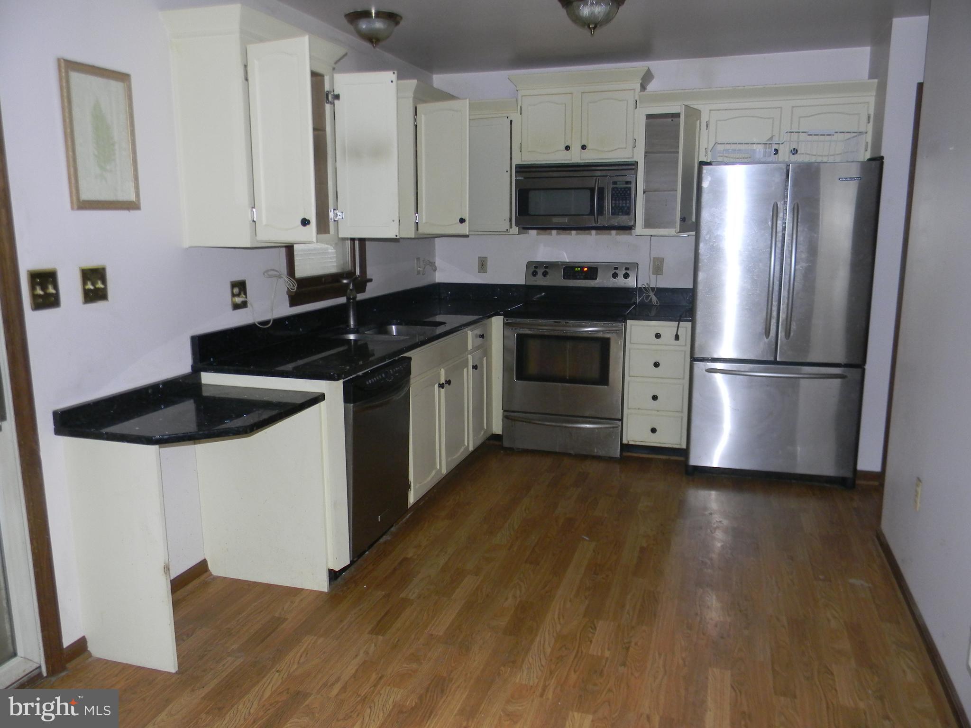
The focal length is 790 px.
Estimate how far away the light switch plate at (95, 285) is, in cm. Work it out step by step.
Edges: (94, 266), (94, 303)
Real size ≈ 12.6 cm
Size in pixels = 303 − 266 = 37 px
Depth = focal length × real size ÷ size in pixels = 790 × 12.6 ÷ 37 = 269.0 cm
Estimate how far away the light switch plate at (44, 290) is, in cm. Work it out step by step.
Edges: (43, 269), (43, 310)
Real size ≈ 13.0 cm
Size in pixels = 310 − 269 = 41 px
Depth = focal length × real size ÷ size in pixels = 790 × 13.0 ÷ 41 = 250.5 cm
